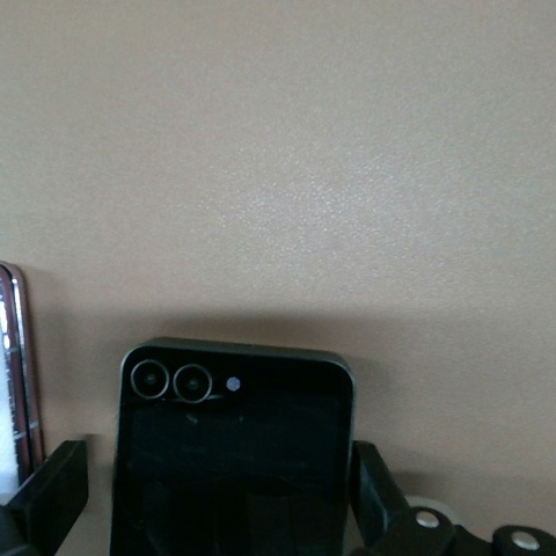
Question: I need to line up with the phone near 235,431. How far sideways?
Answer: right 0.7 cm

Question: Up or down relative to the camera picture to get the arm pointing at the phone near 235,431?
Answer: up

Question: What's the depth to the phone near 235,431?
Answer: 13.0 cm

